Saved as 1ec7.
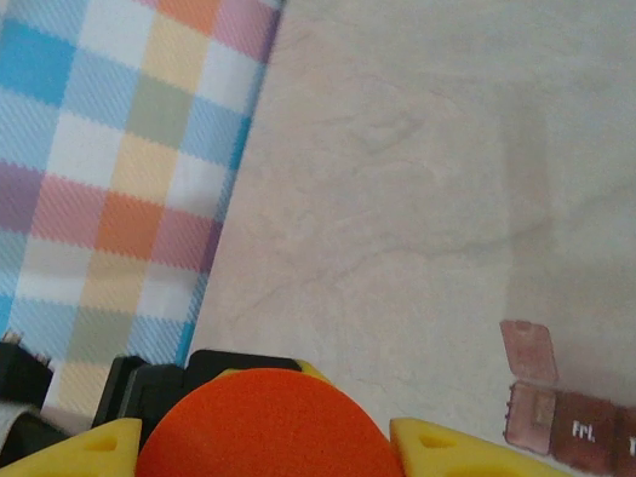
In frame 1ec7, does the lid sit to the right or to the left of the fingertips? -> right
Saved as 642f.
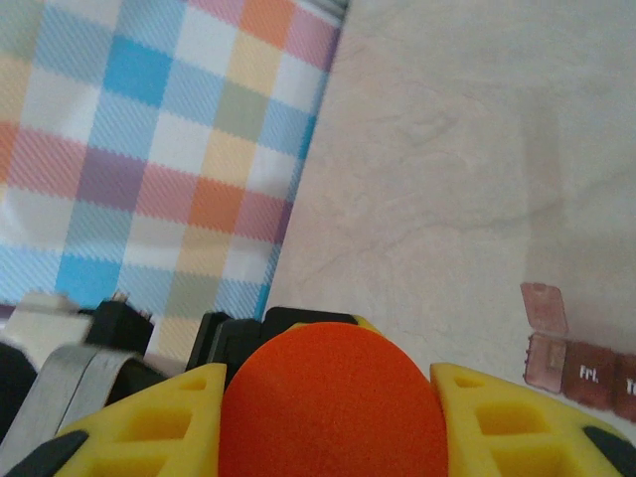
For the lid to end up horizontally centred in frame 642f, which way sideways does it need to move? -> left
